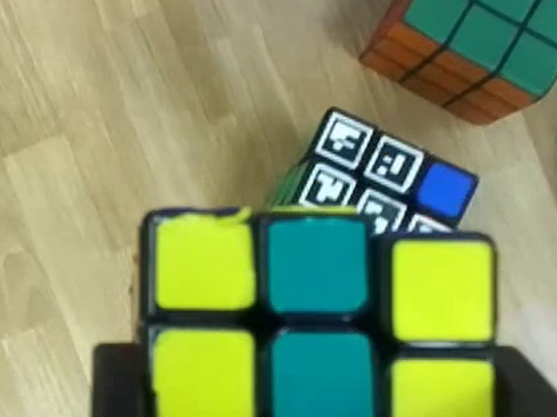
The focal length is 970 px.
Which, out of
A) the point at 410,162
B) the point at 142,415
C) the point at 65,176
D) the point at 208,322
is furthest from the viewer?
the point at 65,176

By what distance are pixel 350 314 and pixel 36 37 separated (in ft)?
0.847

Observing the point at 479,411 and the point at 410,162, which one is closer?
the point at 479,411

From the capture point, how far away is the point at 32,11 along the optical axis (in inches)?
14.89

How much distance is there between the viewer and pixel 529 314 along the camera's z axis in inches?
15.74

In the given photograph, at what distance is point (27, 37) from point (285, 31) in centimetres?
10.2

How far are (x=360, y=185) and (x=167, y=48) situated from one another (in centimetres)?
11.8

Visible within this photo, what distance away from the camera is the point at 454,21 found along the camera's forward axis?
34.5 centimetres

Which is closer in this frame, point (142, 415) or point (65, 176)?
point (142, 415)

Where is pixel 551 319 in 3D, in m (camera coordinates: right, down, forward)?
(0.106, 0.045, 0.401)

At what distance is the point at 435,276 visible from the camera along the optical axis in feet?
0.520

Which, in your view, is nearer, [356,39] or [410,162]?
[410,162]

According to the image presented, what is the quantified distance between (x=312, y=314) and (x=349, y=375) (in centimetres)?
1.1

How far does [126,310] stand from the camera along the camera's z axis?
376mm

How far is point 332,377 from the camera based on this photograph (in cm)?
15.4

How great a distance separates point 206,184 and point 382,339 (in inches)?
9.20

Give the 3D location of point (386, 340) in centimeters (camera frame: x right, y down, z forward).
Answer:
(1.7, 2.1, 15.6)

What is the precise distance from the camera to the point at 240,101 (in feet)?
1.275

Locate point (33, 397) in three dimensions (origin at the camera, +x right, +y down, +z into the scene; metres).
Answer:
(-0.096, 0.074, 0.368)

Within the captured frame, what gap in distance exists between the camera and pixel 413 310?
0.515ft

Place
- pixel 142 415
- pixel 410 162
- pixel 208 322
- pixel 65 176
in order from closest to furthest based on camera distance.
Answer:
pixel 142 415, pixel 208 322, pixel 410 162, pixel 65 176

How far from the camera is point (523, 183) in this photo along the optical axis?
404 mm

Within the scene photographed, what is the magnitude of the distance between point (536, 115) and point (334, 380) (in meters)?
0.277
